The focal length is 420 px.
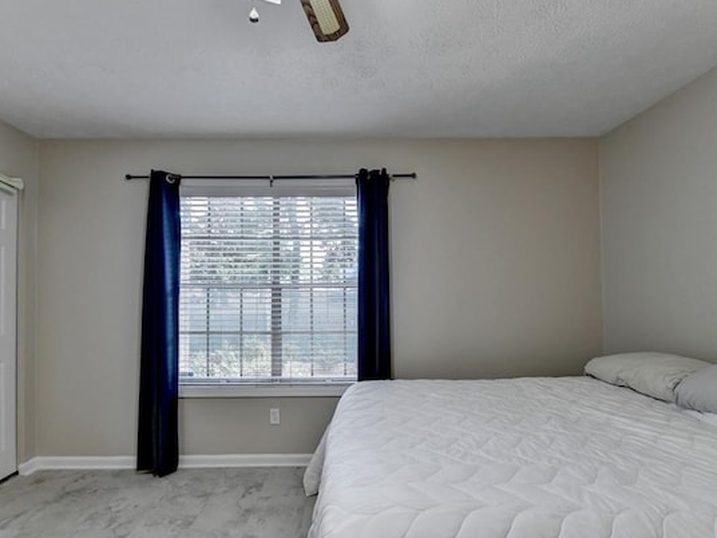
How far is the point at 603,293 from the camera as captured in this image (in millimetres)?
3341

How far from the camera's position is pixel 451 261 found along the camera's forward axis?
130 inches

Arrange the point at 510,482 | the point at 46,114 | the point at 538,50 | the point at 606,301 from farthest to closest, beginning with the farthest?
1. the point at 606,301
2. the point at 46,114
3. the point at 538,50
4. the point at 510,482

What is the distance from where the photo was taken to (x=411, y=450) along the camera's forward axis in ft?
5.19

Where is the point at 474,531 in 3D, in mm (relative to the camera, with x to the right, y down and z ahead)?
(295, 676, 1115)

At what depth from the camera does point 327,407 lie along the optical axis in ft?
10.5

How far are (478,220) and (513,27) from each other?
1.57 m

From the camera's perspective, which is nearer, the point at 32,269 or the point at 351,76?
the point at 351,76

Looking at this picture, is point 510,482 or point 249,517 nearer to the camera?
point 510,482

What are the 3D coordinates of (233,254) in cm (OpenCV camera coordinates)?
(-97, -11, 321)

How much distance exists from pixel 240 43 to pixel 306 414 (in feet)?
8.18

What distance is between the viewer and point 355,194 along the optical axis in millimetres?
3260

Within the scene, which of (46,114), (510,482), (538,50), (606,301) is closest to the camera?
(510,482)

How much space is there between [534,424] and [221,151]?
2.76m

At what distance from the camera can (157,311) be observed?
2990 mm

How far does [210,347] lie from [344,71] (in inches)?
85.2

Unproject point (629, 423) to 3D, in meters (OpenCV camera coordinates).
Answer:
(1.16, 0.67, 1.91)

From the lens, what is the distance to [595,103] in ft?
9.05

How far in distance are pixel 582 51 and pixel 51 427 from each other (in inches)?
164

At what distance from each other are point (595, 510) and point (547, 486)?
145mm

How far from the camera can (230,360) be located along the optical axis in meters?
3.18

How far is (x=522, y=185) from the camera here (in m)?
3.34

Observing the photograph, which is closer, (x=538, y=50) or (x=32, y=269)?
(x=538, y=50)
